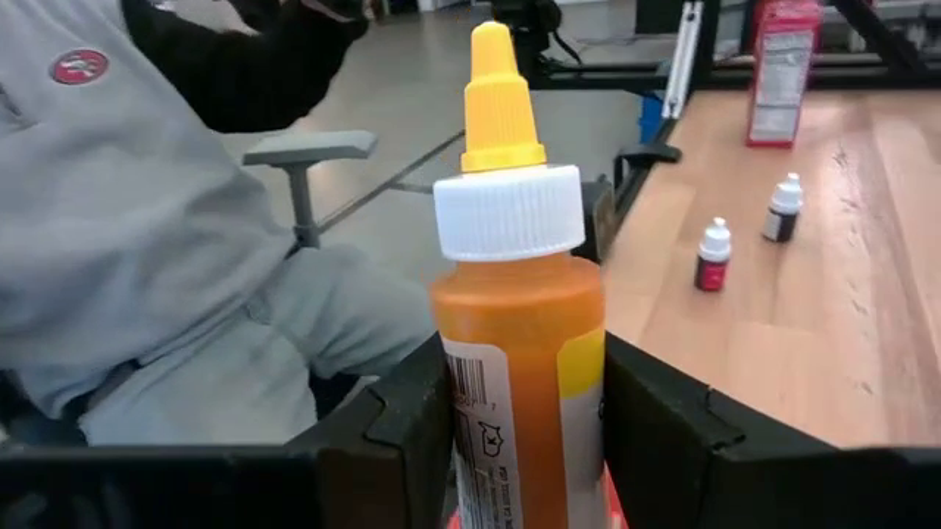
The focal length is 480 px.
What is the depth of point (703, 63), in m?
0.615
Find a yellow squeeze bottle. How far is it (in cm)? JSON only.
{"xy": [518, 301], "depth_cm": 7.7}
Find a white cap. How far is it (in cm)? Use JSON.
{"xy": [507, 210], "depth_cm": 7.8}
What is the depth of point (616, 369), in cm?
8.6
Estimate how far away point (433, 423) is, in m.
0.074
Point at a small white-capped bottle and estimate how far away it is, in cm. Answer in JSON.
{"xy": [788, 193], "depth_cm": 32.3}
